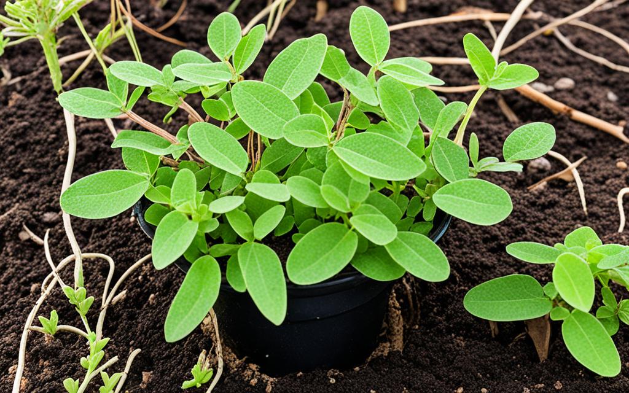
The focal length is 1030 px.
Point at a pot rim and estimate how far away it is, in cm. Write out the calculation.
Position in the image: (291, 287)
Edges: (142, 231), (435, 241)
Span in the image = √((435 − 142)² + (241 − 231)²) = 293 px
Real span ≈ 14.9 cm
Distance = focal length × real span / span in the image = 1030 × 14.9 / 293 = 52.4 cm
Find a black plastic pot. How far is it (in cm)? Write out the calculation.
Position in the image: (308, 319)
Edges: (217, 314), (383, 319)
Span in the image = √((383 − 217)² + (319 − 314)²) = 166 px
Real span ≈ 9.2 cm
Distance = focal length × real span / span in the image = 1030 × 9.2 / 166 = 57.1 cm
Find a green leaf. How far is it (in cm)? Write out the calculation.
Position in the image: (378, 156)
Edges: (336, 144), (423, 169)
Span in the image = √((423 − 336)² + (169 − 144)²) = 91 px
Real span ≈ 4.3 cm
Distance = focal length × real span / span in the image = 1030 × 4.3 / 91 = 48.7 cm
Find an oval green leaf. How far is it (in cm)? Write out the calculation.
Position in the image: (104, 193)
Edges: (61, 205), (148, 182)
Span in the image = √((148 − 61)² + (205 − 182)²) = 90 px
Real span ≈ 4.5 cm
Distance = focal length × real span / span in the image = 1030 × 4.5 / 90 = 51.5 cm
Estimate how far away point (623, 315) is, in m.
0.553
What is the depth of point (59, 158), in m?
0.735
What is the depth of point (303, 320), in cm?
54.8
